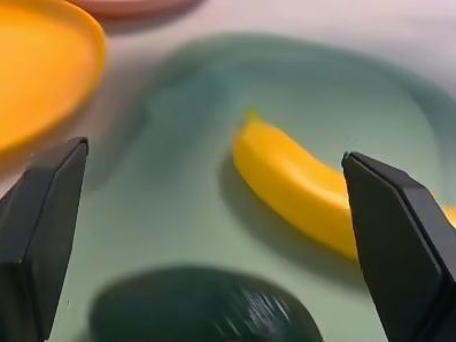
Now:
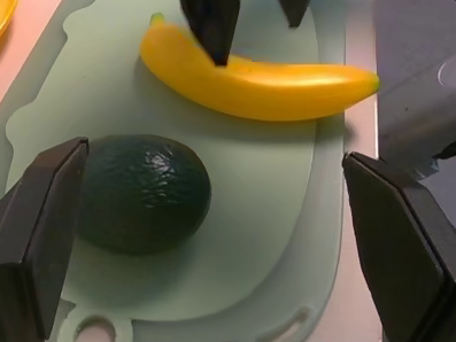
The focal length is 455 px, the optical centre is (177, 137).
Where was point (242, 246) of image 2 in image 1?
out of view
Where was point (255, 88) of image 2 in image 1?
hidden
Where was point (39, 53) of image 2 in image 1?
[116, 131]
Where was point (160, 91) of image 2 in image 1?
[249, 201]
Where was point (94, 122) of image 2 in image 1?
[168, 226]
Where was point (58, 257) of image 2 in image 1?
on the gripper
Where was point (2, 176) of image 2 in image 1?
hidden
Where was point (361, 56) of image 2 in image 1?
out of view
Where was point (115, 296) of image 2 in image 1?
out of view
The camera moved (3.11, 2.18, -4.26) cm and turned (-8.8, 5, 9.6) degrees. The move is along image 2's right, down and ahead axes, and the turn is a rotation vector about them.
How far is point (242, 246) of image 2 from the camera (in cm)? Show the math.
Match in image 1: out of view, so can't triangulate
Depth: about 23.2 cm
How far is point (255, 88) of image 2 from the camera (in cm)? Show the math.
Match in image 1: hidden, so can't triangulate
Depth: about 26.3 cm
